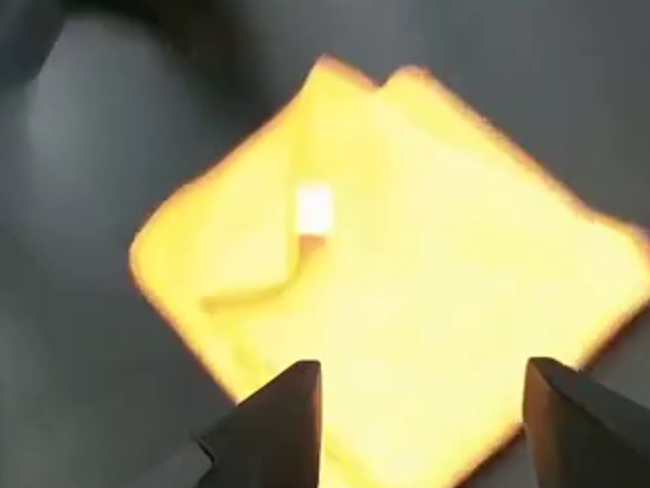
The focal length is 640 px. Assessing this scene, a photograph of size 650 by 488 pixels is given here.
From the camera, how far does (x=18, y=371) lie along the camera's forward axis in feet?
1.153

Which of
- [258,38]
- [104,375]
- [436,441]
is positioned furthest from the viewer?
[258,38]

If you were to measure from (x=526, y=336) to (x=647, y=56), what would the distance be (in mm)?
166

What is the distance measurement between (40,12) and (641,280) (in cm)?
23.8

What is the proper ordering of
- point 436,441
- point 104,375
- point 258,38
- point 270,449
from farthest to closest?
point 258,38 > point 104,375 > point 436,441 > point 270,449

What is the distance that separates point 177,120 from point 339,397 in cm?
22.4

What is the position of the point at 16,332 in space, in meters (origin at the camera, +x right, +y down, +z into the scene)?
(-0.173, 0.050, 0.367)

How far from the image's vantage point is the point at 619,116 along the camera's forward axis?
307 mm

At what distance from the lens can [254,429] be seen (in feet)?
0.250

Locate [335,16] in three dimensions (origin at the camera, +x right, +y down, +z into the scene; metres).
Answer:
(0.008, -0.143, 0.413)

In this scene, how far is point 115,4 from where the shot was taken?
0.893ft

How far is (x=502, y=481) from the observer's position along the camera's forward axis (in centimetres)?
24.1

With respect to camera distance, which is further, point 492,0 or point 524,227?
point 492,0

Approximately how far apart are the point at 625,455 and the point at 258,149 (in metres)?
0.313

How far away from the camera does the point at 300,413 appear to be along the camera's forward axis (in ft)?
0.273

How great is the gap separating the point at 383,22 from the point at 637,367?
25.3 cm

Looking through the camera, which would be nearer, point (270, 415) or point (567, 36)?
point (270, 415)

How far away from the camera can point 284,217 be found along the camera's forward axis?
33.1 cm

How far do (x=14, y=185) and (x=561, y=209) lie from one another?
34.7 centimetres

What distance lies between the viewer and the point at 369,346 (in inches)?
10.96

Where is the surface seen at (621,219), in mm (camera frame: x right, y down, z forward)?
(132, -11, 279)

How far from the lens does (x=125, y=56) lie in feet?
1.530

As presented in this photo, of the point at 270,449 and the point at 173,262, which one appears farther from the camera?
the point at 173,262
